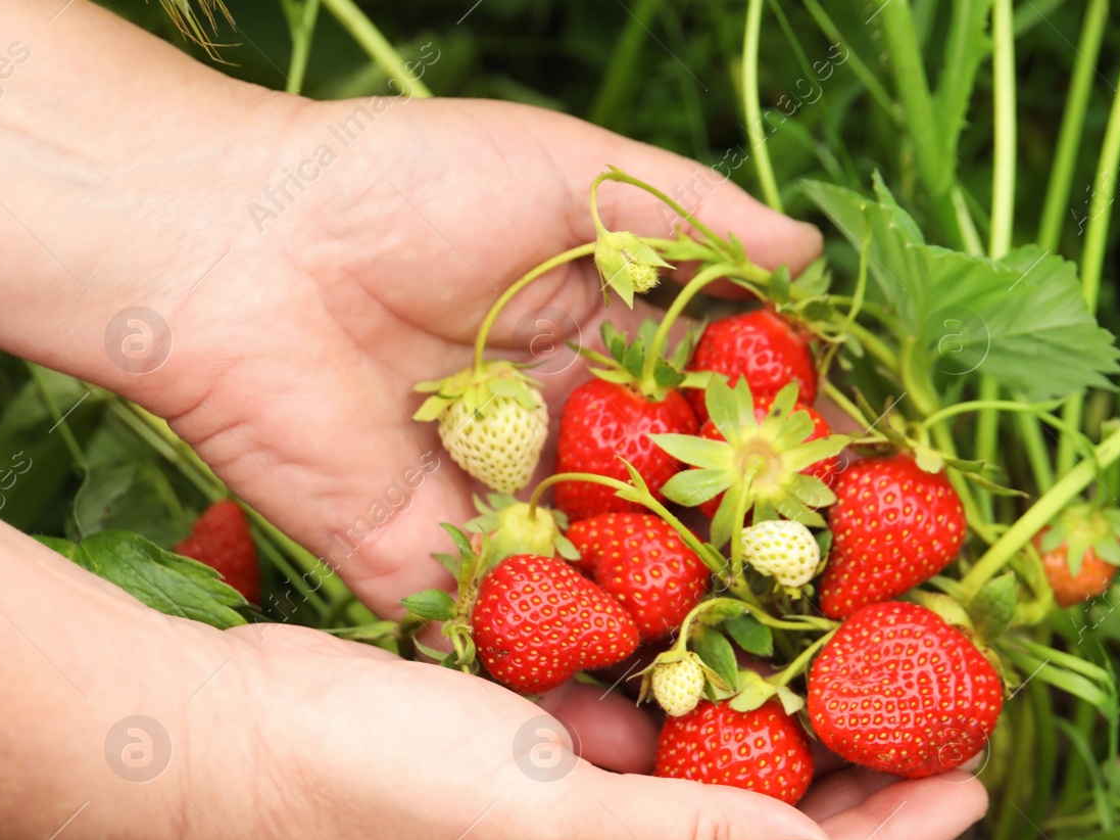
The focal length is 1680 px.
From this vantage point, how far off is the small green strawberry at (x=489, y=422)? Use a full sentence.

Measured from the camera, the small green strawberry at (x=489, y=422) is 32.4 centimetres away.

Judging from the image, how far is the small green strawberry at (x=489, y=422) from the ripe red strawberry at (x=903, y=692)? Use a full sentence.

The ripe red strawberry at (x=903, y=692) lies at a distance from the small green strawberry at (x=489, y=422) of about 9.6 centimetres.

I need to know which is nearer the camera, the spot at pixel (x=584, y=190) or the ripe red strawberry at (x=903, y=692). Use a full sentence.

Comparing the spot at pixel (x=584, y=190) and the ripe red strawberry at (x=903, y=692), the smaller distance from the camera belongs to the ripe red strawberry at (x=903, y=692).

In this picture, how far from the camera is the spot at pixel (x=421, y=172)? Use a full sentence.

The z-distance from the camera to the spot at pixel (x=421, y=172) is 33.7 centimetres.

How far is the spot at pixel (x=588, y=822) from where the picture was taken? Use a full sentence.

In this image, the depth of the spot at pixel (x=588, y=822) is roughly 27.7 centimetres.

Please verify whether the lens is less than 20 centimetres from the spot at pixel (x=281, y=277). (yes/no)

no

